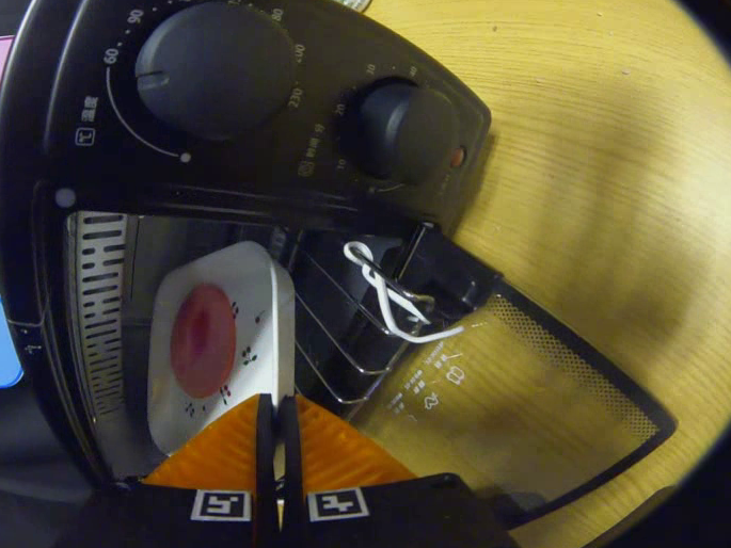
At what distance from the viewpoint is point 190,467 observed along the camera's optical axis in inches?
3.13

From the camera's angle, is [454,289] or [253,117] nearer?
[253,117]

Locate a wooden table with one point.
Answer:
(613,137)

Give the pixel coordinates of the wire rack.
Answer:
(335, 328)

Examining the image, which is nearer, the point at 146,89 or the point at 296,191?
the point at 146,89

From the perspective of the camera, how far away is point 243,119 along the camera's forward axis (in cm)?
6.7

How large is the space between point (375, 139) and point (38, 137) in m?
0.088

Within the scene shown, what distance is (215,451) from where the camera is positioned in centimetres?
9.1

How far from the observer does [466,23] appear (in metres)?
0.151

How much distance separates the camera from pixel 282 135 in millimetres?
83

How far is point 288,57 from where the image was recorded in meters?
0.065

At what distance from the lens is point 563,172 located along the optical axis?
0.431 feet

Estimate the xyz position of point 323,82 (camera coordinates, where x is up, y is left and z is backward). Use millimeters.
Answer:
(59, 8, -81)

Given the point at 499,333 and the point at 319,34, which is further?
the point at 499,333

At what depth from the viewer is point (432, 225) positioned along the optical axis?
0.146 m

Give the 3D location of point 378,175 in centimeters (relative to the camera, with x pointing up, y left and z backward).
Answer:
(3.5, -0.5, -10.7)

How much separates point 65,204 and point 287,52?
0.068 m

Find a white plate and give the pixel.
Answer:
[219,338]

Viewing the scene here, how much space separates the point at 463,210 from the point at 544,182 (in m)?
0.045

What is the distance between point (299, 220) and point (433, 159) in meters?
0.050
